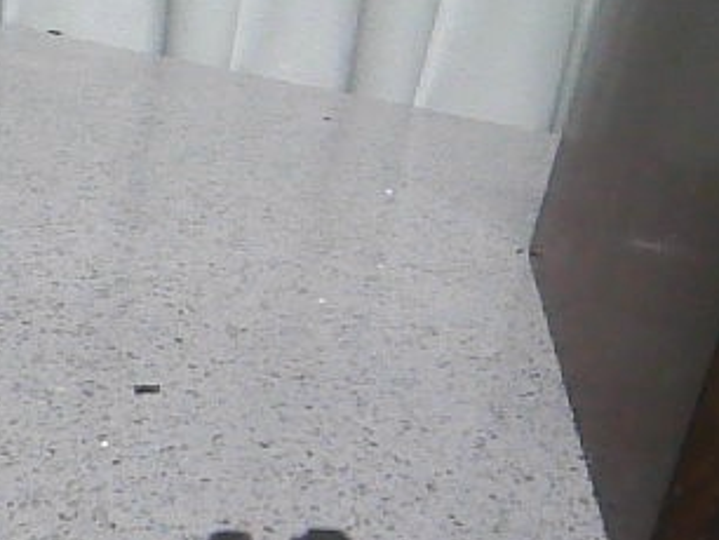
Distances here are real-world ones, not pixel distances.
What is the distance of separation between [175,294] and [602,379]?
0.507 ft

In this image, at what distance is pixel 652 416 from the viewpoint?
0.30 m

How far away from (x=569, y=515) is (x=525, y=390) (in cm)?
7.7

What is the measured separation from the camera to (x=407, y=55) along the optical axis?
0.78 meters

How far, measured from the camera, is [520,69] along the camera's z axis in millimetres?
775

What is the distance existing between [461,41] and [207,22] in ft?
0.55

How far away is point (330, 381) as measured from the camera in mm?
378

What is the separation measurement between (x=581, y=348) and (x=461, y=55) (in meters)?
0.41

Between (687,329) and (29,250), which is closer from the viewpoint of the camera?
(687,329)

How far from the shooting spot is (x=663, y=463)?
288 mm

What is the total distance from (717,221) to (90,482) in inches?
6.65

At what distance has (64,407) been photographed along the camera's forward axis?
32.6 cm

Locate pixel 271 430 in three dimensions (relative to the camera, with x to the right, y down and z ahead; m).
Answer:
(-0.026, 0.047, 0.338)

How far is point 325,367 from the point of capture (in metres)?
0.39

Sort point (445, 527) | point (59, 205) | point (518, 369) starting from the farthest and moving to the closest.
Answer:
point (59, 205), point (518, 369), point (445, 527)

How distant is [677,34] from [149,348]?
19.1 centimetres

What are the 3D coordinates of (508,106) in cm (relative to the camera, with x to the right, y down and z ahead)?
(9.9, -10.9, 78.5)

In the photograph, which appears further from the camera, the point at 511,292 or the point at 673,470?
the point at 511,292

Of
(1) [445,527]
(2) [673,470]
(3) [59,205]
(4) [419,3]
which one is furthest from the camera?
(4) [419,3]

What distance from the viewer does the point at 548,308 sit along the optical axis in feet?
1.55

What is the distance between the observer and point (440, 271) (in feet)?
1.63

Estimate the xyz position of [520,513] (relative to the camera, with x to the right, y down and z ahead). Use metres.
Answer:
(0.044, 0.067, 0.324)
